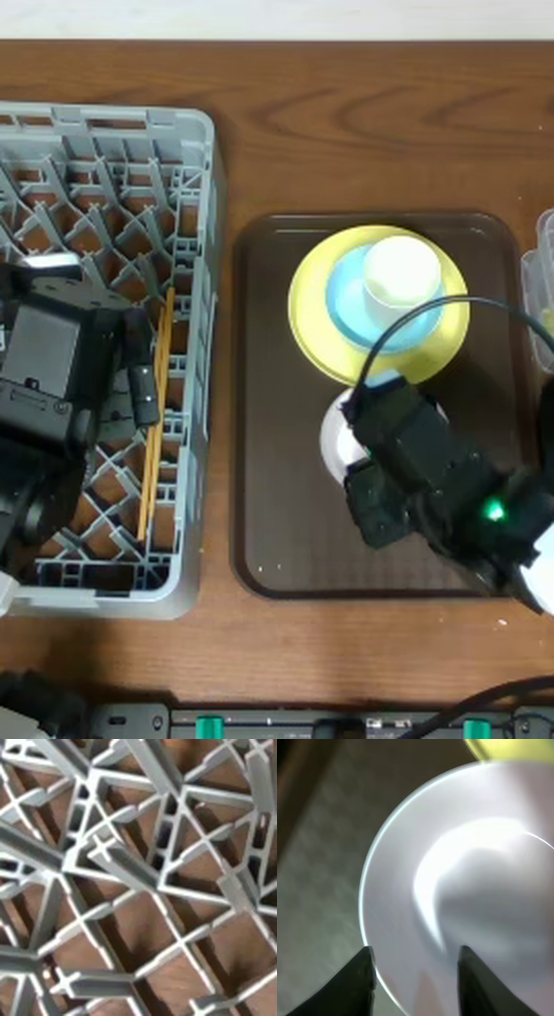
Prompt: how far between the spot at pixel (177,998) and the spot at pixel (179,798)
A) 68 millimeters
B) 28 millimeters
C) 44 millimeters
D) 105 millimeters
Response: D) 105 millimeters

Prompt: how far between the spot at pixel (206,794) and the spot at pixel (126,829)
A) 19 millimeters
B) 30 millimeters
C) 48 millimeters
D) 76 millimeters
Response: C) 48 millimeters

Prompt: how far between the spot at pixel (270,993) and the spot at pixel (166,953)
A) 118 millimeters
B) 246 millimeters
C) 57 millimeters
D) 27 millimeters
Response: C) 57 millimeters

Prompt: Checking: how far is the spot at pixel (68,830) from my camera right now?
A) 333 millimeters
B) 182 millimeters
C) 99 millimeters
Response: A) 333 millimeters

